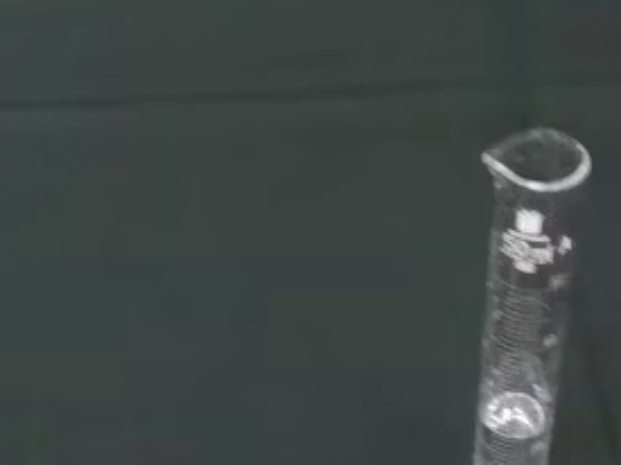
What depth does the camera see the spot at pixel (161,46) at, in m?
0.789
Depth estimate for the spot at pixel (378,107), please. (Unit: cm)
74.2
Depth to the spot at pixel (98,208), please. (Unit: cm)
68.9
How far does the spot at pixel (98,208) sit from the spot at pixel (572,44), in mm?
286
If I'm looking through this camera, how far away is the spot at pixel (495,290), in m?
0.432
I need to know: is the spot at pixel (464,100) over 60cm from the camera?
yes
